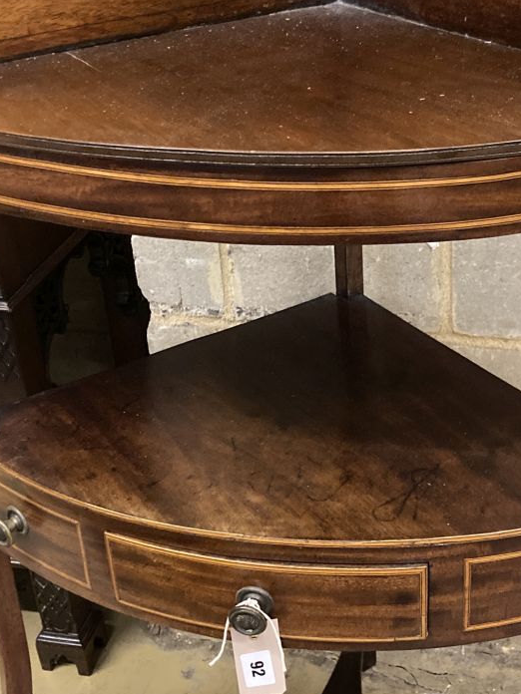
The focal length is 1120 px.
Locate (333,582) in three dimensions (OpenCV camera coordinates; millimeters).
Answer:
(66, 213, 1004)

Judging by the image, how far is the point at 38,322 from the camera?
1.63m

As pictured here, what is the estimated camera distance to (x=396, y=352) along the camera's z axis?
4.36 ft

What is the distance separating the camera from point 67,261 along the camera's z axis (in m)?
1.73

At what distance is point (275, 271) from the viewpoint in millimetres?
1561

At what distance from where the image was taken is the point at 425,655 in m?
1.72

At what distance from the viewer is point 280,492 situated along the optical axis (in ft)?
3.52

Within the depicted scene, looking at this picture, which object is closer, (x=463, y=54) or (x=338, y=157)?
(x=338, y=157)

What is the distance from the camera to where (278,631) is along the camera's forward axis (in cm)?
104

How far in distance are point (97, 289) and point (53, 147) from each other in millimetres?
1247

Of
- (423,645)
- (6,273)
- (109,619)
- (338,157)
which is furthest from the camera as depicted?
(109,619)

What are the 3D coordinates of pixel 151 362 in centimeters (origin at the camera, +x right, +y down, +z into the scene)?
(-13, 2, 135)

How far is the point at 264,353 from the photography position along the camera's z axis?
4.44ft

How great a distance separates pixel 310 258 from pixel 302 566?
0.63 m

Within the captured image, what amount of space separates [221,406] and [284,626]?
287 mm

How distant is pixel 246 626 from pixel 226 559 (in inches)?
2.6

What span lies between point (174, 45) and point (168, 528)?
486 mm

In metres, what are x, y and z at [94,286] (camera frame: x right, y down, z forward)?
(-0.31, -0.11, 2.12)

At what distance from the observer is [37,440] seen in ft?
3.88

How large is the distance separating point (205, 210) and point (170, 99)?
156 millimetres

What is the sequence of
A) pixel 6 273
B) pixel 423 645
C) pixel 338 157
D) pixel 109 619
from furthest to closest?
pixel 109 619 → pixel 6 273 → pixel 423 645 → pixel 338 157

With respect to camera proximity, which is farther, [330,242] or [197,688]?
[197,688]
